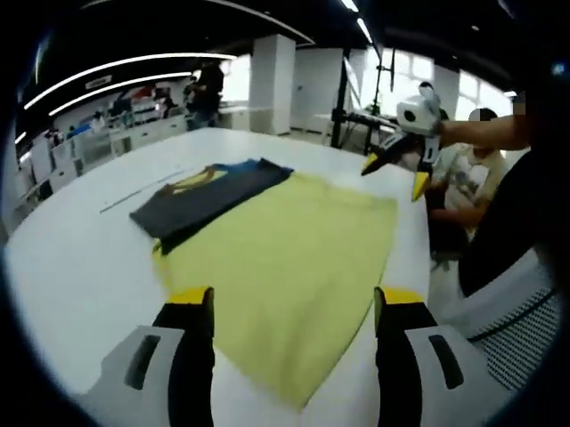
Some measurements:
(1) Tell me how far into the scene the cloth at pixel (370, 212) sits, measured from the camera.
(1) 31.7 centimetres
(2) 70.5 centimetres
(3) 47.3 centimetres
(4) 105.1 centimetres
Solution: (1)
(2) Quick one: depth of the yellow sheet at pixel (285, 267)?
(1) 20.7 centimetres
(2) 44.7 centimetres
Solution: (1)
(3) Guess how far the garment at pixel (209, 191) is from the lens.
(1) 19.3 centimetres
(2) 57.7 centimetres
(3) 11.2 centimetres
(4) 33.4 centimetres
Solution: (4)
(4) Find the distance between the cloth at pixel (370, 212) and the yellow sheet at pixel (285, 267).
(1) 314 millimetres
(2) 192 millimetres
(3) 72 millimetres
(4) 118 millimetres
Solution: (2)
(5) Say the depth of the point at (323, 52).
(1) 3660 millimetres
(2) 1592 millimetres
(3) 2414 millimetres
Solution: (1)
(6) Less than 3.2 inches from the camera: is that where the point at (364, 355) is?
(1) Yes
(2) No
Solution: (2)
